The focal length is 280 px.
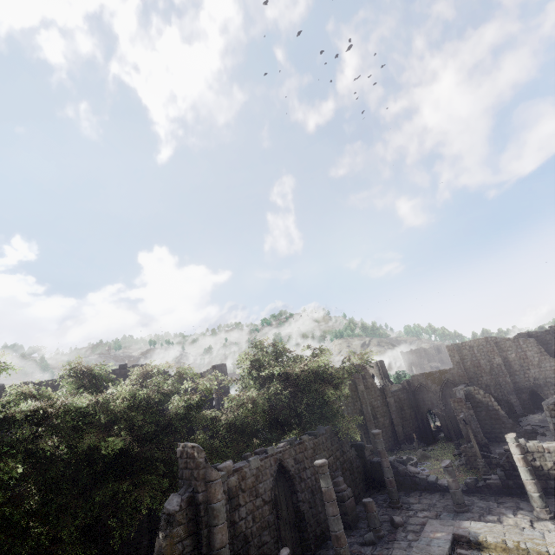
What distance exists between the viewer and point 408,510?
15742 mm

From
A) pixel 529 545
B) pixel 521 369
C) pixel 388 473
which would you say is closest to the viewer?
pixel 529 545

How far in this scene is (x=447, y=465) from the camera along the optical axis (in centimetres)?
1515

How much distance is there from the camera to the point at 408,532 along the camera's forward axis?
1362 cm

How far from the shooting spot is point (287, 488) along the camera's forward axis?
14.0 metres

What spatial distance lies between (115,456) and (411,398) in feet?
149

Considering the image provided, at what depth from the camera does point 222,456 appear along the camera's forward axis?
17.0 metres

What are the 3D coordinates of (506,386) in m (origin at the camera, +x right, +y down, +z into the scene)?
(32.62, 15.48, 39.47)

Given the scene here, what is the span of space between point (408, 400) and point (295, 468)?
38.3m

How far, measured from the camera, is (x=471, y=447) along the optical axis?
2541cm

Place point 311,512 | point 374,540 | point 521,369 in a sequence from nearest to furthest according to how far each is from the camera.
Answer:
point 374,540
point 311,512
point 521,369

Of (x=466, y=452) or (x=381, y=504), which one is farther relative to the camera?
(x=466, y=452)

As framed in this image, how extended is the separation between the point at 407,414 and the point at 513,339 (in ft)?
62.8

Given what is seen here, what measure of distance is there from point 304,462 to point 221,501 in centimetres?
647

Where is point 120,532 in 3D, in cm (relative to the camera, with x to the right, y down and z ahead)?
(-689, 1125, 1222)

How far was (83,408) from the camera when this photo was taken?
11648mm

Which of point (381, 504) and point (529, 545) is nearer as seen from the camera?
point (529, 545)

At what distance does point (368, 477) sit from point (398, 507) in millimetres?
3525

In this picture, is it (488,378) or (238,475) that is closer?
(238,475)

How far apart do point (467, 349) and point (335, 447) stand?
36.5 meters

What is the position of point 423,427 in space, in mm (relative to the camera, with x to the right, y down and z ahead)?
(23103, 23651, 43875)

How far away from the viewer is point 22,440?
11180 mm

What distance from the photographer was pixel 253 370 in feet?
66.7
